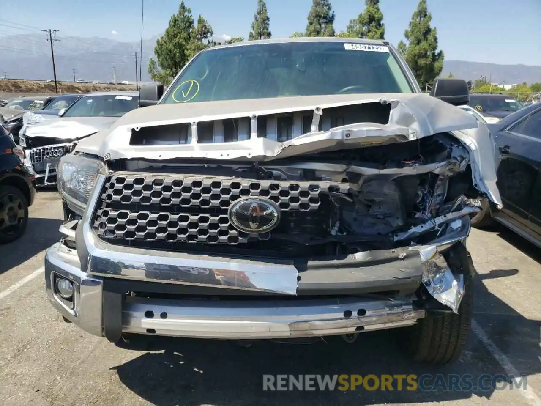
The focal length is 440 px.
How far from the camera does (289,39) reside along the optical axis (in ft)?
13.8

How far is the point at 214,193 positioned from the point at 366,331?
1.04 m

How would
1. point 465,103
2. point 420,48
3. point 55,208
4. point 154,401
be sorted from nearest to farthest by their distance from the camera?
point 154,401
point 465,103
point 55,208
point 420,48

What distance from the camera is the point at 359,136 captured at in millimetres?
2277

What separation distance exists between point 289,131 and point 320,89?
3.92 ft

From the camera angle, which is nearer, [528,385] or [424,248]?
[424,248]

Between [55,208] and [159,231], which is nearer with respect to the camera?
[159,231]

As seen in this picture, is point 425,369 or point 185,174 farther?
point 425,369

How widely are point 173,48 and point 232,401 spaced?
83.4 ft

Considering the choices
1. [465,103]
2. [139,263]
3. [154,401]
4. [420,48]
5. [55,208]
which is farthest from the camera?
[420,48]

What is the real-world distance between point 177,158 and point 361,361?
73.0 inches

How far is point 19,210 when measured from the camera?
225 inches

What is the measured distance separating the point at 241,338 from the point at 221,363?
0.94m

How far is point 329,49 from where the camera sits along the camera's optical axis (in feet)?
13.0

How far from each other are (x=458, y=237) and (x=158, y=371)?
205 cm

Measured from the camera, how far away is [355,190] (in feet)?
7.55

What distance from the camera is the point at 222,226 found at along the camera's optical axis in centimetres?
222

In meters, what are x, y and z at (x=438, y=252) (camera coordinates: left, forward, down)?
(-0.89, 2.34, 0.26)

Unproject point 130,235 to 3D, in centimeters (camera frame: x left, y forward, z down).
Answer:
(71, 226, 17)

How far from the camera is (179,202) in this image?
2.23 m

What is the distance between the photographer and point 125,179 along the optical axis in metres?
2.31

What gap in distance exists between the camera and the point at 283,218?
2.29 meters

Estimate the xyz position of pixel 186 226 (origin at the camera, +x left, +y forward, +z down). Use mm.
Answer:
(424, 2229, 118)
